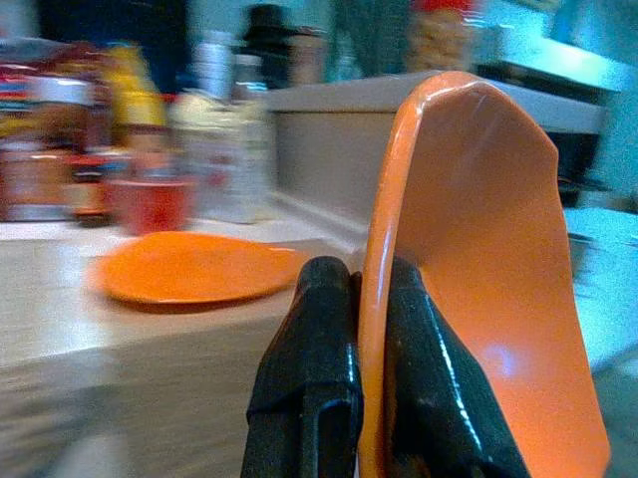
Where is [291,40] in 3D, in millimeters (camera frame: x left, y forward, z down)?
(68, 826, -409)

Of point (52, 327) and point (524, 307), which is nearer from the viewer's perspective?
point (524, 307)

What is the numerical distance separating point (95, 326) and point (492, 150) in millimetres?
299

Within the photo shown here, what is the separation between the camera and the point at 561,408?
0.558 feet

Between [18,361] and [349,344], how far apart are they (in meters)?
0.287

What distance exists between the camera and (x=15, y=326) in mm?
294

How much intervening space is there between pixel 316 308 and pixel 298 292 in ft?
0.033

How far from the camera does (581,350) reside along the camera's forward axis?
0.175 metres

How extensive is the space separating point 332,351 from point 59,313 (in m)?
0.332

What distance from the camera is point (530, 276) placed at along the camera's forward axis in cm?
17.1

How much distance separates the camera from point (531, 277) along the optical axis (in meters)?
0.171

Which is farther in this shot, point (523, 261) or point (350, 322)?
point (523, 261)

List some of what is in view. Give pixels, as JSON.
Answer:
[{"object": "red cup", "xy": [150, 202]}, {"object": "orange plate", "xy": [194, 267]}]

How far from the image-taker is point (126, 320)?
313mm

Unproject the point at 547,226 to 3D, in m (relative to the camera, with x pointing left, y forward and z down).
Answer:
(-0.091, 0.164, -0.005)

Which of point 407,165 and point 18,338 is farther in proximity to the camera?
point 18,338

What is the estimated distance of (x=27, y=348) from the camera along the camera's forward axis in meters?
0.271

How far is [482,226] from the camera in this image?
0.158 m
